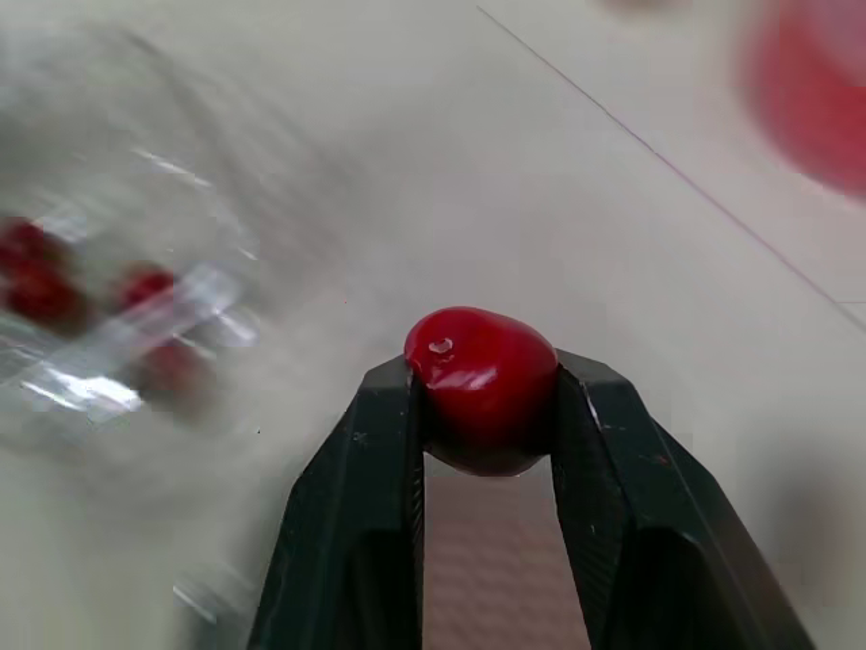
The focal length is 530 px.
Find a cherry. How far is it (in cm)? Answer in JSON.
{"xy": [485, 366], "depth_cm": 8.2}
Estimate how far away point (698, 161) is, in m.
0.284
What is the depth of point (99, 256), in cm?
26.5
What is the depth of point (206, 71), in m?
0.306
